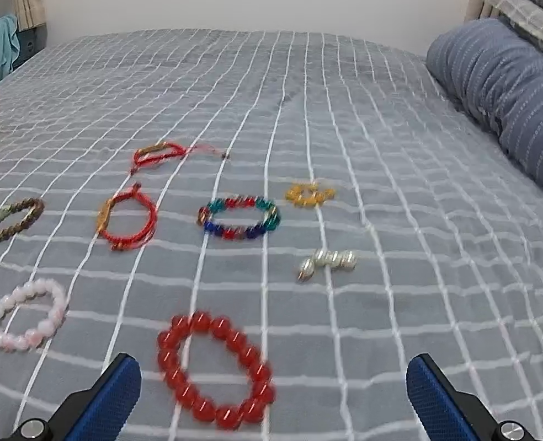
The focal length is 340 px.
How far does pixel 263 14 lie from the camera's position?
3.460 feet

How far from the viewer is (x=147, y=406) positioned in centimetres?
16.0

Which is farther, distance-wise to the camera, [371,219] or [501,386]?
[371,219]

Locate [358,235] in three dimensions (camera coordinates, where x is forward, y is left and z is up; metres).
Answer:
(0.297, -0.078, -0.012)

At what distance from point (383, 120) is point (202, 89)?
14.51 inches

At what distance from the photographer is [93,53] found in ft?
3.08

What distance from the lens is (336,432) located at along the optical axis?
0.16m

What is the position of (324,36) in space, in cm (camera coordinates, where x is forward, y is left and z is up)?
(104.1, -17.5, 64.3)

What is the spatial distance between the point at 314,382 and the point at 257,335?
48 mm

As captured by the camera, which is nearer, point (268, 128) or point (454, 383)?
point (454, 383)

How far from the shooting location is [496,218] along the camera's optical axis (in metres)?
0.34

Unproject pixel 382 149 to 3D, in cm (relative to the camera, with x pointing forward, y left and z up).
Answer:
(47.2, -16.0, 10.7)

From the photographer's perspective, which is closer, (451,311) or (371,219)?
(451,311)

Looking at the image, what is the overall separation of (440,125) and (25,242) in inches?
28.73

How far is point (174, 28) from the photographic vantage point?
108.8 cm

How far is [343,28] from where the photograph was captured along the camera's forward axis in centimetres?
106.6

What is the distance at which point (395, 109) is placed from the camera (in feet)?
2.22

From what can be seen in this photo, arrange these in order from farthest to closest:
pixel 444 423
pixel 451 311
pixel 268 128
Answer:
pixel 268 128, pixel 451 311, pixel 444 423

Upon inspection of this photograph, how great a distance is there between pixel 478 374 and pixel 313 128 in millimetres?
427

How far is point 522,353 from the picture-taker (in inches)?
7.81

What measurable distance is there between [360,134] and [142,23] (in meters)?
1.05

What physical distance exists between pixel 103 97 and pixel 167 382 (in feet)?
2.17

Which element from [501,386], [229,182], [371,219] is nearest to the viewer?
[501,386]
